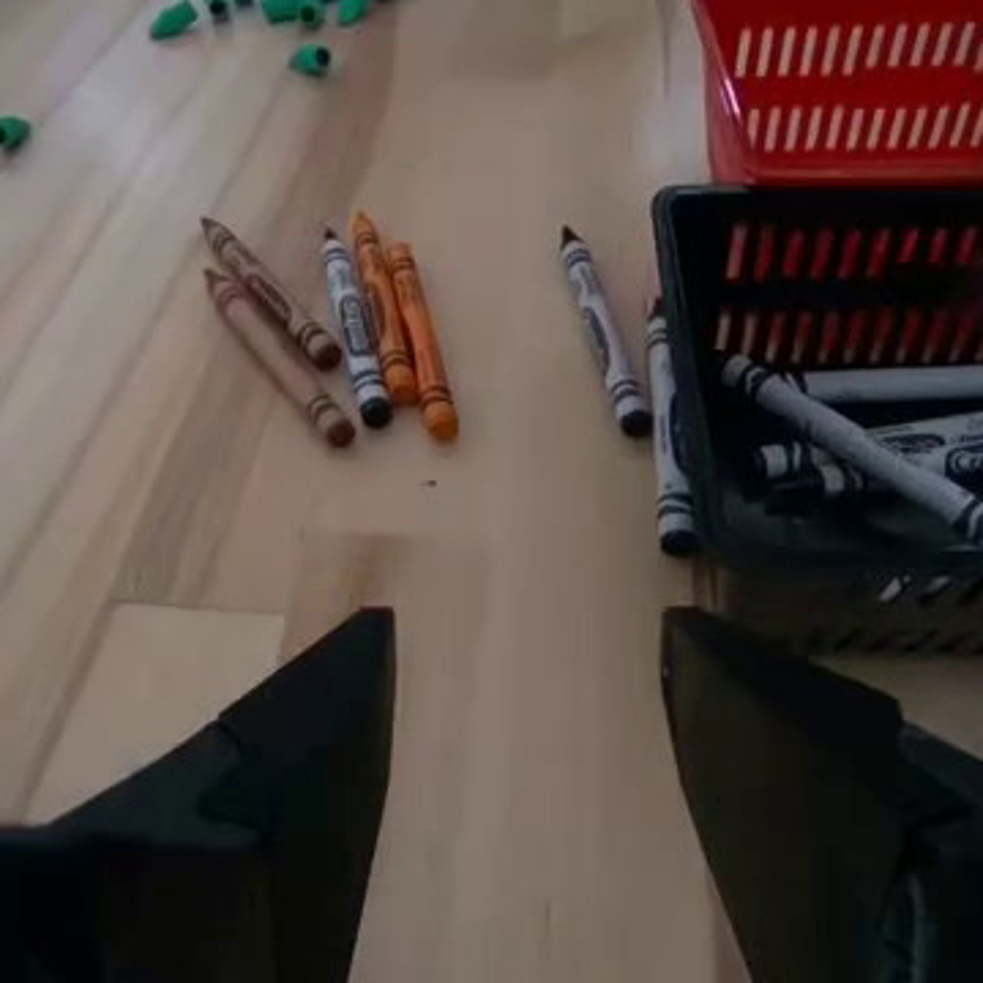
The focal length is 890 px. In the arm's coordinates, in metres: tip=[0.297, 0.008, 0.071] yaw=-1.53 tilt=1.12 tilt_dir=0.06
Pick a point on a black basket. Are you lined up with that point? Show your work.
Black basket: at (733, 558)
Going straight down, the gripper lands at: (540, 887)
Gap right in the image: about 0.033 m
Gap up in the image: about 0.033 m
Image right, in the arm's axes = (cos(yaw), sin(yaw)) = (cos(-1.53), sin(-1.53)) = (0.041, -0.999)
Image up, in the arm's axes = (-sin(yaw), cos(yaw)) = (0.999, 0.041)
Move = gap right * image right + gap up * image up = 0.033 * (0.041, -0.999) + 0.033 * (0.999, 0.041) = (0.034, -0.032) m
New position = tip + move = (0.297, 0.008) + (0.034, -0.032) = (0.331, -0.024) m
Length of the move = sqrt(0.034^2 + (-0.032)^2) = 0.047 m
Lined up (within 0.02 m)? 0.047 >= 0.02, so no
